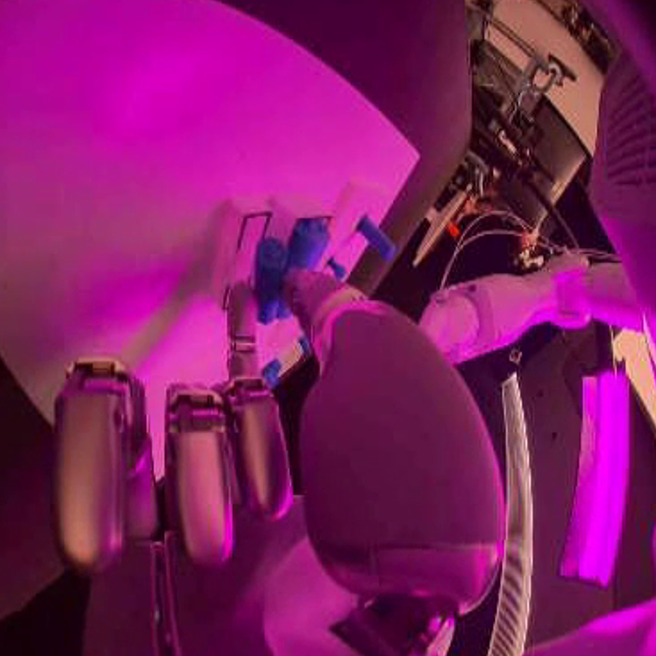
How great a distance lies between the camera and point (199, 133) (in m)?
0.07

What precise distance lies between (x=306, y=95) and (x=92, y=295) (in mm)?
126

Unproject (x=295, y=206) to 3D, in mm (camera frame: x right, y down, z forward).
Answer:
(-18, -58, 137)

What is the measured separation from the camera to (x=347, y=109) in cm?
13.4

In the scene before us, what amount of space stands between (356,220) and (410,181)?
6.11 inches

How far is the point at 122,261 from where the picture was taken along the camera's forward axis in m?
0.07

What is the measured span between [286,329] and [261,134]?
21.8 cm

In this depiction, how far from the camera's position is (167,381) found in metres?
0.15

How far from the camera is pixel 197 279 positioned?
12.2 cm

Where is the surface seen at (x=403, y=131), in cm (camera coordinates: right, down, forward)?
(8.0, -15.7, 21.1)

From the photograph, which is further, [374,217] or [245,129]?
[374,217]

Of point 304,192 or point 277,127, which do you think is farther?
point 304,192

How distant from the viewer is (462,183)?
1331 mm

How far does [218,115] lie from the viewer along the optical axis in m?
0.08

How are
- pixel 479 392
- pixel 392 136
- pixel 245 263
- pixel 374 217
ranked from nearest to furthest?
pixel 245 263 → pixel 392 136 → pixel 374 217 → pixel 479 392

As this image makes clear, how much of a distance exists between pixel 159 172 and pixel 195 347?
0.371 feet

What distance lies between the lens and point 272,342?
0.29 m

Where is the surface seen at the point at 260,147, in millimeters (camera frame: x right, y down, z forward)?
(-30, -72, 103)

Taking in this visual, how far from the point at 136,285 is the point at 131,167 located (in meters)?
0.05

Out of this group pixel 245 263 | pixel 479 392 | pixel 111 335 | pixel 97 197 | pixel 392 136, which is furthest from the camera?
pixel 479 392

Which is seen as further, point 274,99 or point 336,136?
point 336,136

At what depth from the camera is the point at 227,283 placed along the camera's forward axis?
12.8 centimetres

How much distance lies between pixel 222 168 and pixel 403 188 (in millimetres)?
294
